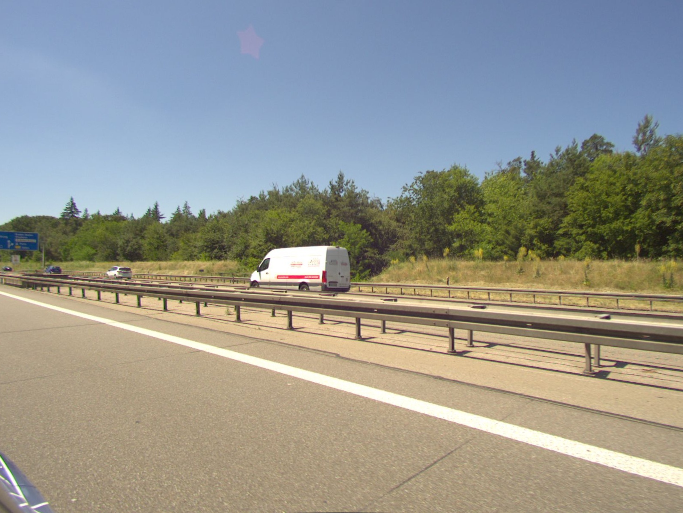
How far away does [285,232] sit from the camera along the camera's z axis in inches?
2219

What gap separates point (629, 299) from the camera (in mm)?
20529

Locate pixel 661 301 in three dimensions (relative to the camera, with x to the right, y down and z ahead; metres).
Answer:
(14.81, 2.01, 19.67)

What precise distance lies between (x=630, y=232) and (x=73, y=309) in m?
36.6

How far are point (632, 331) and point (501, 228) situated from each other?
4276 cm

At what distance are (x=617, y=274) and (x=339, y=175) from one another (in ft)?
158

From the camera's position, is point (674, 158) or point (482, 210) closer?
point (674, 158)

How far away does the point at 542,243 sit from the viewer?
40883 mm

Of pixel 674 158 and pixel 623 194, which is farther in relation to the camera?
pixel 623 194

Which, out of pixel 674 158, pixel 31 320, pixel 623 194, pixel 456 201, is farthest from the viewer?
pixel 456 201

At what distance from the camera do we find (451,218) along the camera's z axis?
4940 centimetres

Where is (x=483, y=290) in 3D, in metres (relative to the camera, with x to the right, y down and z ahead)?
(8.54, 2.01, 25.59)

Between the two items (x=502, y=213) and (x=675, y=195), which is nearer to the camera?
(x=675, y=195)

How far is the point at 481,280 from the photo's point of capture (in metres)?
29.3

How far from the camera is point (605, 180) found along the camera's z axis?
37.4 meters

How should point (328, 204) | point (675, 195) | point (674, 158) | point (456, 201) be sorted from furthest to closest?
1. point (328, 204)
2. point (456, 201)
3. point (674, 158)
4. point (675, 195)

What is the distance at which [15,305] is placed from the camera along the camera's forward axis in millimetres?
16907

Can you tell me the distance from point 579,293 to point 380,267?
13023 millimetres

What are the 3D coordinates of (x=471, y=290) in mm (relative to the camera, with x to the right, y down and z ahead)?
(8861, 2197, 28897)

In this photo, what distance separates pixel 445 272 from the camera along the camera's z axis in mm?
32238

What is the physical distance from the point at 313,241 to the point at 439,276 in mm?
25691

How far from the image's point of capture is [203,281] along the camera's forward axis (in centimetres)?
5357

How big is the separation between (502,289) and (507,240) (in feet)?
51.5
